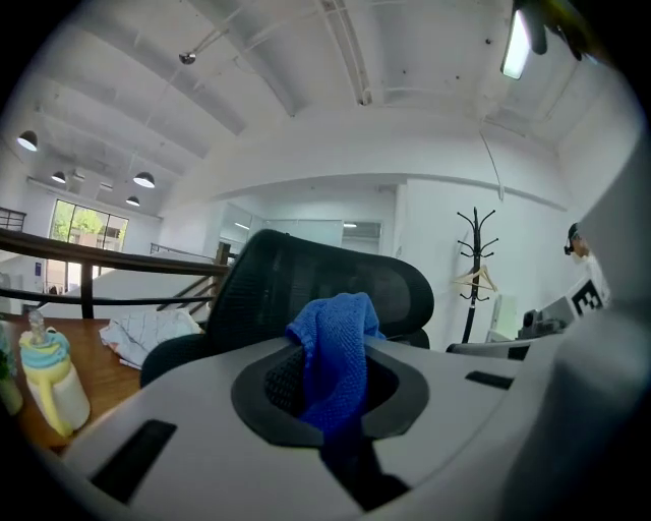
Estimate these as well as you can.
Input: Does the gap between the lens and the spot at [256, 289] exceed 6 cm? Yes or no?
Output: yes
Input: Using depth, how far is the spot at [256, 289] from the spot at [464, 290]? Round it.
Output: 152 cm
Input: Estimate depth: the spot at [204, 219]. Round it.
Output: 287 cm
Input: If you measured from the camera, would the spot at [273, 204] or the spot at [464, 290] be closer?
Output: the spot at [464, 290]
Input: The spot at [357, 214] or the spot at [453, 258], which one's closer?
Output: the spot at [453, 258]
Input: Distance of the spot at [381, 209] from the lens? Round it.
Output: 330 cm
